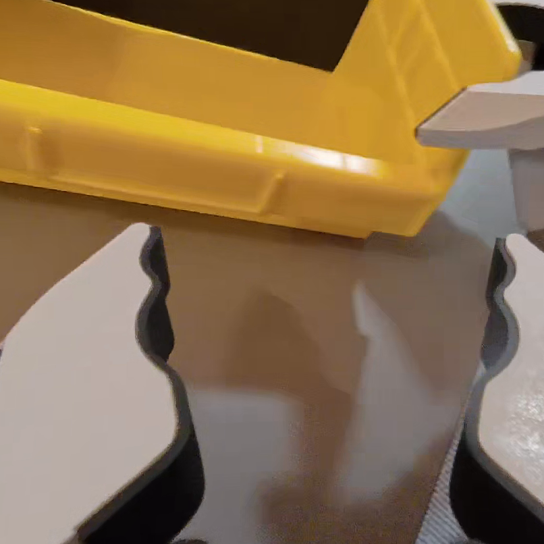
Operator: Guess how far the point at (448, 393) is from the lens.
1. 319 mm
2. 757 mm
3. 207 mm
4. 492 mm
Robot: 3.
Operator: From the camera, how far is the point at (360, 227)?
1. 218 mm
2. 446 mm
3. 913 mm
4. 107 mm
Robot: 1.
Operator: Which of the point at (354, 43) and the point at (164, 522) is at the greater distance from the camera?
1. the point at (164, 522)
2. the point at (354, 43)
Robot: 2.
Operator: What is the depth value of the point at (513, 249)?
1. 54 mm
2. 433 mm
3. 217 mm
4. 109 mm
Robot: 4.
